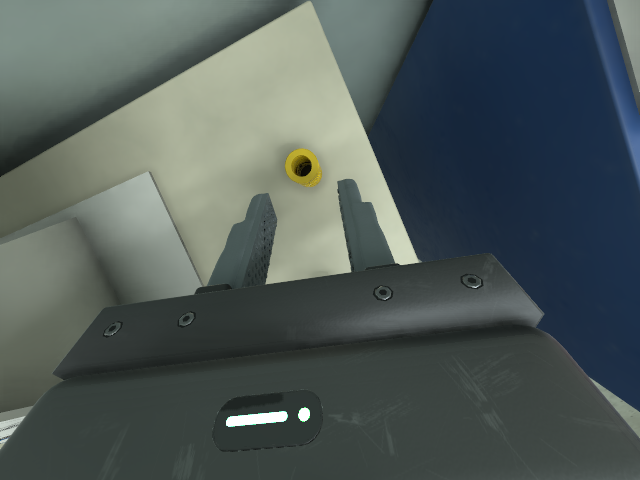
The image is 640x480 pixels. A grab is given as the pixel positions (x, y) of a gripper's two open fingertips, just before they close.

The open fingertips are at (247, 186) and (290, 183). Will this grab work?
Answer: No

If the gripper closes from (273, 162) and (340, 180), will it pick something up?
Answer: Yes

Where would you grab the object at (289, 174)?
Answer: [[287, 191], [327, 150]]

